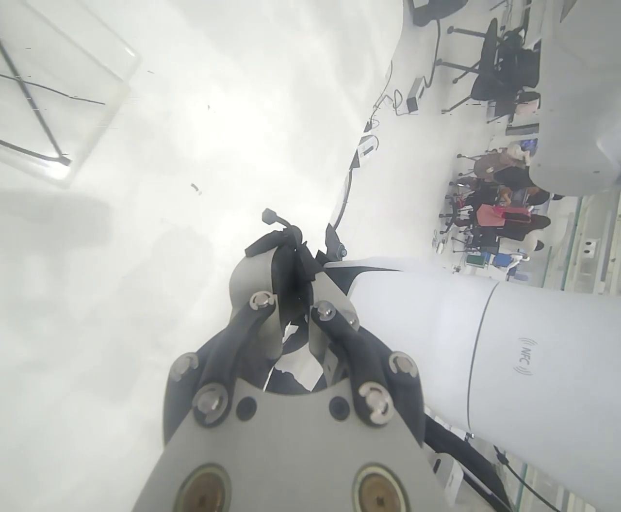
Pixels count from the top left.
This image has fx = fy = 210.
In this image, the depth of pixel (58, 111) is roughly 14.5 centimetres.
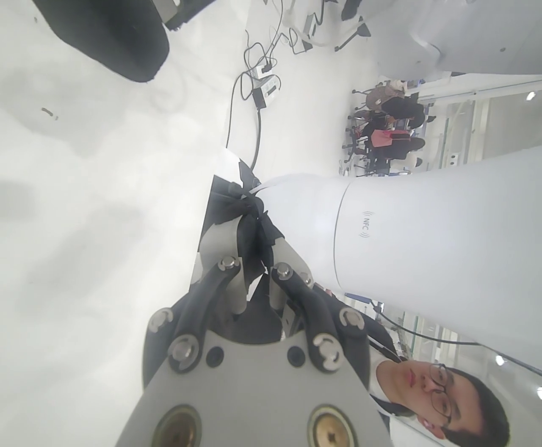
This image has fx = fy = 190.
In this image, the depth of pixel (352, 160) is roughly 394.2 centimetres.
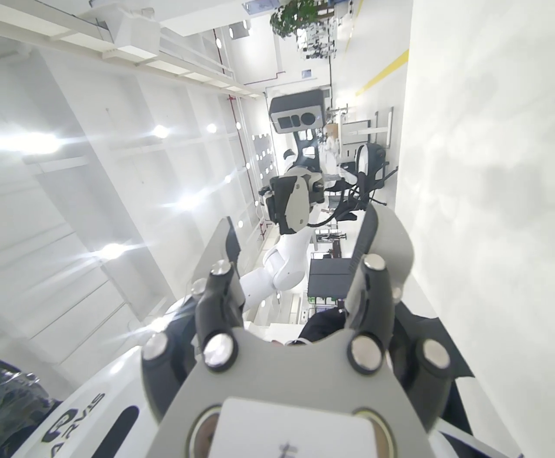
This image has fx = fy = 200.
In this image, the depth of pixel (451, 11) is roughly 26.1 centimetres.
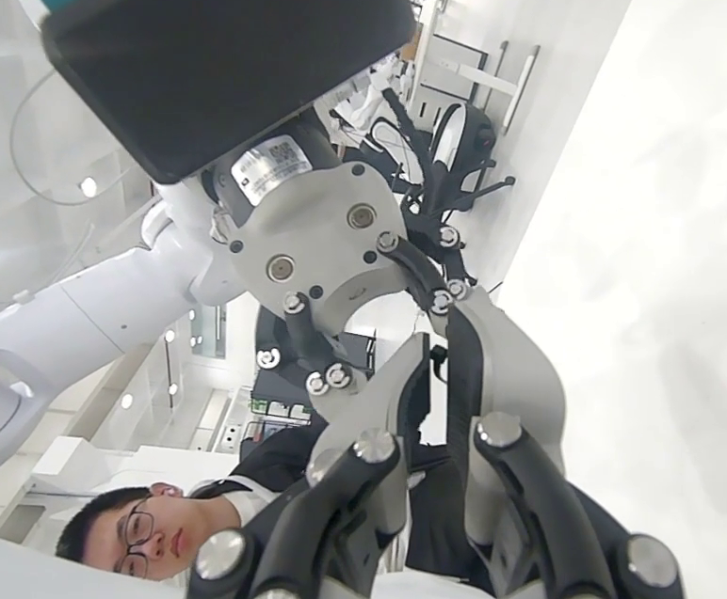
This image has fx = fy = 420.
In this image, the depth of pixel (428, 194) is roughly 273.4 centimetres.
